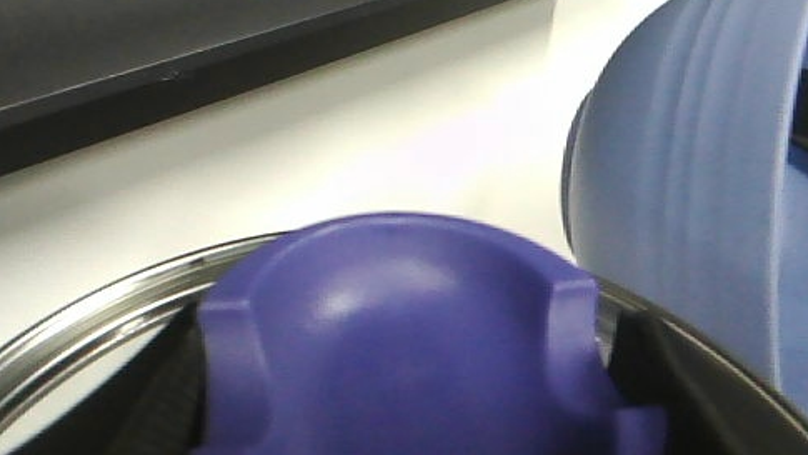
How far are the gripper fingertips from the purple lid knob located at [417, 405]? Approx. 0.016 m
